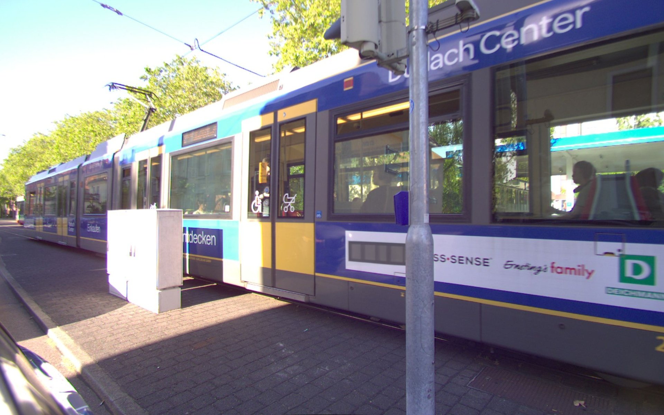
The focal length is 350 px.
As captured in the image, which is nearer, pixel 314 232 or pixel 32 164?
pixel 314 232

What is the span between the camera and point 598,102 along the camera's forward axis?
414 cm

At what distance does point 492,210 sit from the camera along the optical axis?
9.13 ft

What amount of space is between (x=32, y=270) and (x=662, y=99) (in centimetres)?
1243

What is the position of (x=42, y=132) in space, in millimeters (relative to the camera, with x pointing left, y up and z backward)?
(53726, 13537, -65162)

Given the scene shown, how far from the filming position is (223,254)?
5.42 meters

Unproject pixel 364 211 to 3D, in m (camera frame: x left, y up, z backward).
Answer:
(-0.39, -0.05, -3.56)

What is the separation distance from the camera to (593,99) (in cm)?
418

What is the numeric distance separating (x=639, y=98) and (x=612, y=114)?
1.34 ft

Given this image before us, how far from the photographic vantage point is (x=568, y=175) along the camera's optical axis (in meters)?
2.51

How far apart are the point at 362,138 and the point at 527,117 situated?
380cm

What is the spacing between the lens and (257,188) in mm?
4922

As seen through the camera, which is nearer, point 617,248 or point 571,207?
point 617,248

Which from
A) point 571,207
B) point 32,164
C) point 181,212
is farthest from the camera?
point 32,164

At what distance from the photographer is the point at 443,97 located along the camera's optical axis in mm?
1933

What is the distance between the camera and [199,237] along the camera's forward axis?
19.4 feet

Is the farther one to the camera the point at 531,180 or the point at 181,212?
the point at 181,212

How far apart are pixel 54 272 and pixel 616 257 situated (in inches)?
403

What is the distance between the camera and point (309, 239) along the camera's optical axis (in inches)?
163

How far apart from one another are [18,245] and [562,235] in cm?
2122

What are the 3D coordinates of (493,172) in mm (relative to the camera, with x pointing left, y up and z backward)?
(-1282, 251, -2660)

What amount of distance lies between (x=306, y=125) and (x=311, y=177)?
25.8 inches

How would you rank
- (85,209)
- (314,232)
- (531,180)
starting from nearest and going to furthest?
(531,180) < (314,232) < (85,209)
